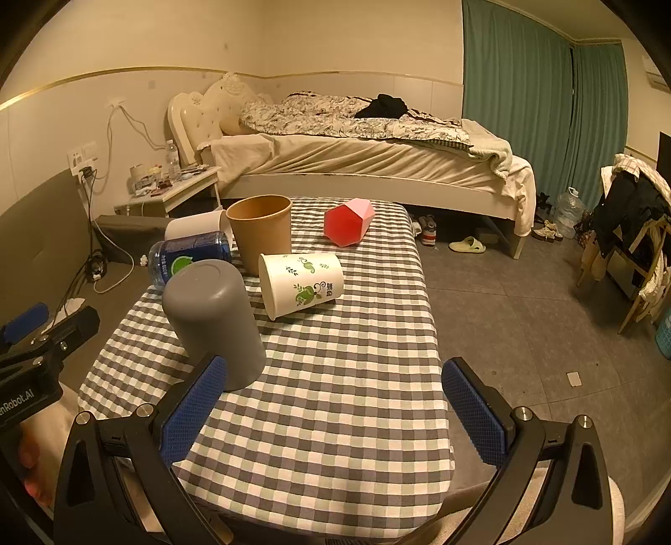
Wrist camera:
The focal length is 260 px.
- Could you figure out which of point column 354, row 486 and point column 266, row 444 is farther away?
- Point column 266, row 444
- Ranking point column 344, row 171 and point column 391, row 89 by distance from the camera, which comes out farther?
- Point column 391, row 89
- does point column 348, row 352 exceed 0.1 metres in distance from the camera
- Yep
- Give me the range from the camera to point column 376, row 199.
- 1.254 metres
